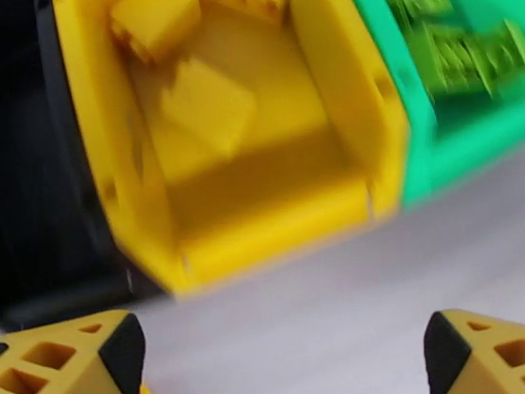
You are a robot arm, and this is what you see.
Relative to the yellow lego seen at (156, 16), is a rightward gripper move in the camera view a move toward or away from it? Format: JSON
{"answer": "away from"}
Turning the camera which way, left or right, would succeed in moving the yellow lego seen at (156, 16) toward the centre of the frame? Format: JSON
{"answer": "left"}
Using the usual image convention with the origin at the top-left corner, which has a smaller row index: the yellow brick seen at (204, 102) or the yellow lego seen at (156, 16)? Format: JSON
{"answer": "the yellow lego"}
